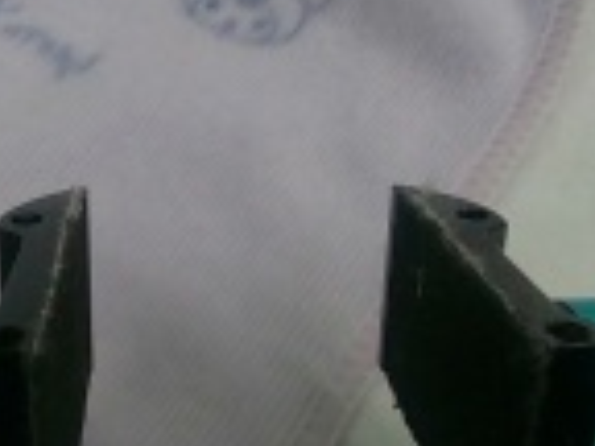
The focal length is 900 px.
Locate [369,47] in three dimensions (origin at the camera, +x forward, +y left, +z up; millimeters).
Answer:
(153, -11, 29)

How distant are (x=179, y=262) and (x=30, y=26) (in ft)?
0.175

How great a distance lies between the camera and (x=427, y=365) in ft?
0.300

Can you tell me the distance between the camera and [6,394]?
0.214ft

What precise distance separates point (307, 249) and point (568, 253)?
37mm

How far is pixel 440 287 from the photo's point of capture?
0.089 metres

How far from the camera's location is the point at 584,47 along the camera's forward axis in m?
0.156

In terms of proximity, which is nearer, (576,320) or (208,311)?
(576,320)

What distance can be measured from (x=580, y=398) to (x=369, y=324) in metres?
0.054

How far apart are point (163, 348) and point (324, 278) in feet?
0.082

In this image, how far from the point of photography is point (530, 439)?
0.074 m

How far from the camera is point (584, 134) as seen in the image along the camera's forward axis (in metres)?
0.146

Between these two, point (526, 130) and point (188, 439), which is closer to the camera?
point (188, 439)

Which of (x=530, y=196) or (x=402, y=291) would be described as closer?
(x=402, y=291)

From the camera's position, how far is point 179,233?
0.427ft

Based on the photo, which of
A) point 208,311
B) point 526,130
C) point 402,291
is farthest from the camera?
point 526,130

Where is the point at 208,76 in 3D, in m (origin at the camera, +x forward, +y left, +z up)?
(0.146, 0.015, 0.024)

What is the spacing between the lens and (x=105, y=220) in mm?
127

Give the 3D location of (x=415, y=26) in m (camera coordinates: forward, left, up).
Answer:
(0.155, -0.019, 0.033)

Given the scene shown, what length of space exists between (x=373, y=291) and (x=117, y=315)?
36mm

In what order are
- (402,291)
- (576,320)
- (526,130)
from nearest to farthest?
(576,320), (402,291), (526,130)

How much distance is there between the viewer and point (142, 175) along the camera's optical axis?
0.440 feet

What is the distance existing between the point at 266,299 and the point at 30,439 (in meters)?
0.062
